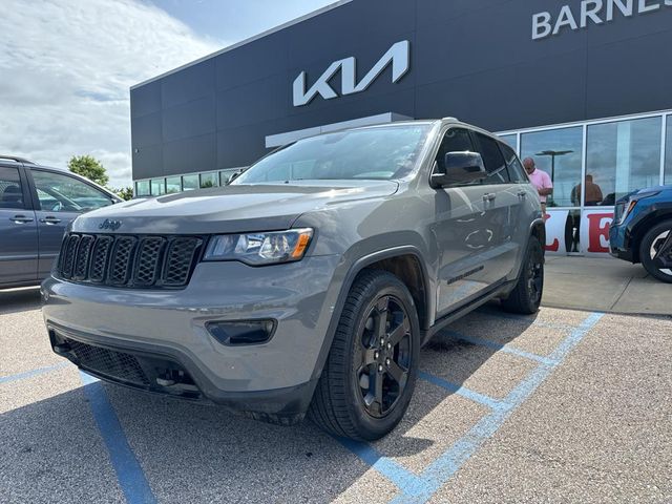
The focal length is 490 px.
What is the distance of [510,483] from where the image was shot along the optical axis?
2.11 m

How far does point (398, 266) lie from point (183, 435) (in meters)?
1.48

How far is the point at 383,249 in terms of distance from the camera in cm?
242

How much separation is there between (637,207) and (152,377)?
660 centimetres

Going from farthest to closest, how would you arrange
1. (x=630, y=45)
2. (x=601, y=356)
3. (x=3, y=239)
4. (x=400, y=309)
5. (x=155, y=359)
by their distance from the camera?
(x=630, y=45) > (x=3, y=239) > (x=601, y=356) > (x=400, y=309) > (x=155, y=359)

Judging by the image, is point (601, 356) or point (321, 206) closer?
point (321, 206)

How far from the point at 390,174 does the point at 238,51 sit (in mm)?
15875

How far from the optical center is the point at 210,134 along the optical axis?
60.2 ft

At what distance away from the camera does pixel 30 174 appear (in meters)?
5.91

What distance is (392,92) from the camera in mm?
12781

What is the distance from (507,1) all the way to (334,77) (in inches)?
199

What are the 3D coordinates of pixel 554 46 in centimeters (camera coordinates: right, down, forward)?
(458, -430, 1016)

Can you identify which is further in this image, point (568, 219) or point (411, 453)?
point (568, 219)

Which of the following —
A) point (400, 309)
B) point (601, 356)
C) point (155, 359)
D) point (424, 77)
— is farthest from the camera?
point (424, 77)

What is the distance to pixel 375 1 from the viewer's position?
1286cm

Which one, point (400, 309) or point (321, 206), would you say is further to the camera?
point (400, 309)

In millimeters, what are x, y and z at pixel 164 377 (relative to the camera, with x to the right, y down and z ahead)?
(-739, 540, 2090)

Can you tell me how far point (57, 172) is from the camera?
6.19 metres

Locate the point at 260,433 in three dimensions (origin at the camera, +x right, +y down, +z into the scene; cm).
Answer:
(-40, 97, 260)

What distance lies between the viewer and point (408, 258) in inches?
107

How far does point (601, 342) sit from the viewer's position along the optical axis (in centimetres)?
401

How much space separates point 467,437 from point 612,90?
944 centimetres

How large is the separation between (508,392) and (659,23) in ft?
30.4
